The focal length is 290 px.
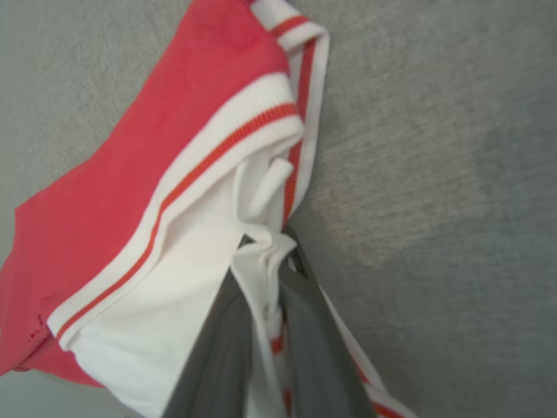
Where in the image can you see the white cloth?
(173, 282)

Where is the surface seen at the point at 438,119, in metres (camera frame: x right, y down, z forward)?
(0.036, -0.020, 0.068)

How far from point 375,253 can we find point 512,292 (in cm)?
3.1

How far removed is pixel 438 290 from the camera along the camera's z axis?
7.7 centimetres

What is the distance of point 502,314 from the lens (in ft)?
0.234

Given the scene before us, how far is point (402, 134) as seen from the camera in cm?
7.3

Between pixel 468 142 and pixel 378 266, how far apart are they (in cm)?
3.7

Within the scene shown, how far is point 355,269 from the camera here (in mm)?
86

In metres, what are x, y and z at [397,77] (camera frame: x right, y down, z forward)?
(0.028, -0.031, 0.071)

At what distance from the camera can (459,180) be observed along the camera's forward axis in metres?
0.068

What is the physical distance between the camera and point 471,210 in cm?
6.9

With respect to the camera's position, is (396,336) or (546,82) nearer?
(546,82)

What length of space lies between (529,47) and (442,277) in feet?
0.170

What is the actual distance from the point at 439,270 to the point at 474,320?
15mm

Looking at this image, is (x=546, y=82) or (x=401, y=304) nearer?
(x=546, y=82)

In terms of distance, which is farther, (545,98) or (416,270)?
(416,270)

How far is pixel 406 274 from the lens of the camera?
79mm

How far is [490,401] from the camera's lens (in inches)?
3.03
